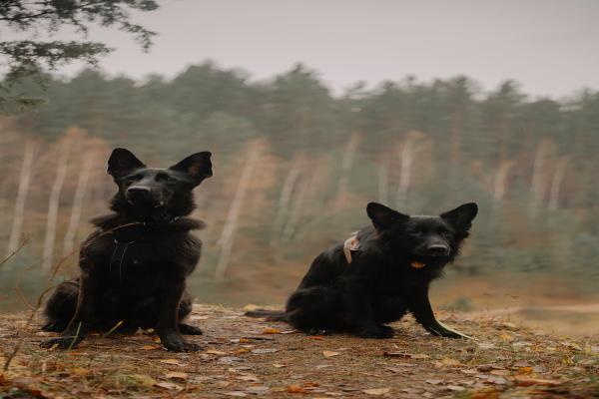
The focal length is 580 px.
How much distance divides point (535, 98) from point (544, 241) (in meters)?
9.98

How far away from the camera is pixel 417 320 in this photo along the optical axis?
6480 millimetres

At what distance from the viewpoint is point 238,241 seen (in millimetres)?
34500

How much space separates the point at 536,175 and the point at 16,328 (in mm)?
37677

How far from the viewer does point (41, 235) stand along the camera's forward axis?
1216 inches

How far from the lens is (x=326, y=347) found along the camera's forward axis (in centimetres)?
551

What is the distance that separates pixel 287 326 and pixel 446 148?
32.0 m

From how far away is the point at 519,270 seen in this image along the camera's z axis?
1217 inches

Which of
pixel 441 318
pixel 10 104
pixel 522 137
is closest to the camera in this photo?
pixel 10 104

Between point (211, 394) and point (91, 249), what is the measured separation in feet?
6.66

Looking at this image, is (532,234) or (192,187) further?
(532,234)

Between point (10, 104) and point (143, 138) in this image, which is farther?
point (143, 138)

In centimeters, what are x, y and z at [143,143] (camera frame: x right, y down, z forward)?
(-810, -292, 2995)

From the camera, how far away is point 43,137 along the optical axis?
30.6 metres

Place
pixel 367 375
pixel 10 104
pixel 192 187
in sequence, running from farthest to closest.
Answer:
pixel 10 104
pixel 192 187
pixel 367 375

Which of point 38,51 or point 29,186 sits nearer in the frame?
point 38,51

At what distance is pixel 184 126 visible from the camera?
32.5 m

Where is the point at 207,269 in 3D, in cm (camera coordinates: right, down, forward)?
(-492, 375, 3078)

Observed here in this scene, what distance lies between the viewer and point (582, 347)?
605 centimetres

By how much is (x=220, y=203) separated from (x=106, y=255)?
28.7 meters

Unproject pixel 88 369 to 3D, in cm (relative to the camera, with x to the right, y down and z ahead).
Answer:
(-137, 110, 374)

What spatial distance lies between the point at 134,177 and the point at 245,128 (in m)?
29.3

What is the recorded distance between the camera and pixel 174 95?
35906 mm
